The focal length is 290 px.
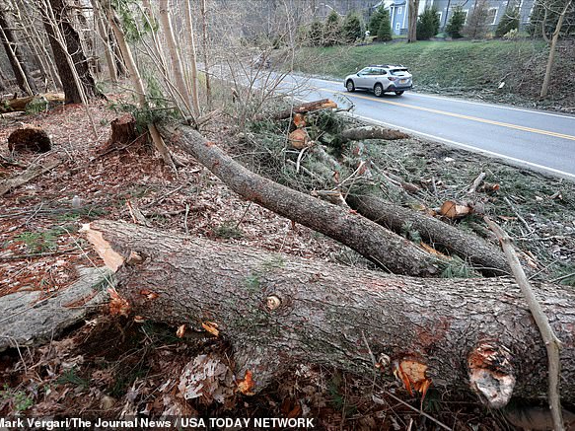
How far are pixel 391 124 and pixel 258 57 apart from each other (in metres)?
4.96

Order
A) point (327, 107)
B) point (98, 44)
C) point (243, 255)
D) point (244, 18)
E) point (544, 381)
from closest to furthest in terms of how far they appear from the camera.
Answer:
point (544, 381), point (243, 255), point (327, 107), point (244, 18), point (98, 44)

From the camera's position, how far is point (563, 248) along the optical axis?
13.2 ft

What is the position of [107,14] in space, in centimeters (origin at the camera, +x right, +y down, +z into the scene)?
(-255, -284, 414)

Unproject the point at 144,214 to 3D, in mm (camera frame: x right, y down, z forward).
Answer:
(-1844, -14, 3785)

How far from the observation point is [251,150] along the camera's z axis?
5.87 metres

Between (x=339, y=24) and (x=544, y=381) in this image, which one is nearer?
(x=544, y=381)

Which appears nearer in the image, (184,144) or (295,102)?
(184,144)

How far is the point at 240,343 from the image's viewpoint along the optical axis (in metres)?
1.88

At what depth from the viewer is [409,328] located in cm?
159

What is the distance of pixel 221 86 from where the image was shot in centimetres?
870

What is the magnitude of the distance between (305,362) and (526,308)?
4.04 feet

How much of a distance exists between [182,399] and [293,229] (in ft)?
8.65

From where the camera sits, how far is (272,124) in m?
6.38

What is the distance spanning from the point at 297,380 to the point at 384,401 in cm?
54

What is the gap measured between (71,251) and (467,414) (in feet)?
11.4

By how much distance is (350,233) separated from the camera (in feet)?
10.2

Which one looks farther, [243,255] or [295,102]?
[295,102]

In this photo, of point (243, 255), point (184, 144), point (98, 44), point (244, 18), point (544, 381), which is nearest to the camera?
point (544, 381)

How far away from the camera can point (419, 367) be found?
5.01 feet

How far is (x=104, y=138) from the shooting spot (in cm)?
638

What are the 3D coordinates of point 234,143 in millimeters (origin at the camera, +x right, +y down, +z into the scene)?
(-1131, -1534, 6217)

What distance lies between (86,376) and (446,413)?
2.23 meters
